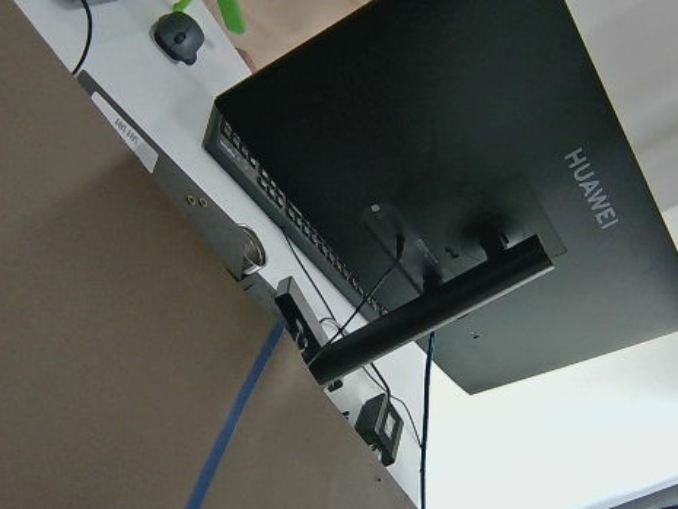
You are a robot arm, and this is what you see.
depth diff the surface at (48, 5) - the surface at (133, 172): 20.3 cm.
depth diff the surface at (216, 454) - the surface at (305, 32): -98.7 cm.
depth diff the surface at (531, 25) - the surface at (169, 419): 13.1 cm.
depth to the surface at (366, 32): 58.5 cm.
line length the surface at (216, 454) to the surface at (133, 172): 22.9 cm.
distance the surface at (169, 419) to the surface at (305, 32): 116.1 cm.
